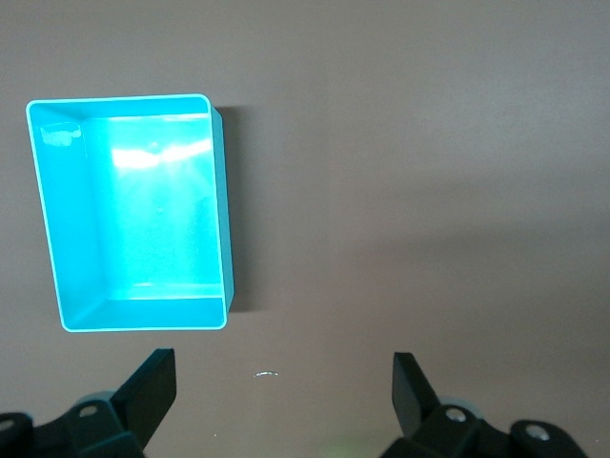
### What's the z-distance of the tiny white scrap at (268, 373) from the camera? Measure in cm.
65.3

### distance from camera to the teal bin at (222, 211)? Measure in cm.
55.4

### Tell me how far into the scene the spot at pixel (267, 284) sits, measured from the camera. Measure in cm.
62.2

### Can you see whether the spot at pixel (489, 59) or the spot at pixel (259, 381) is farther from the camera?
spot at pixel (259, 381)

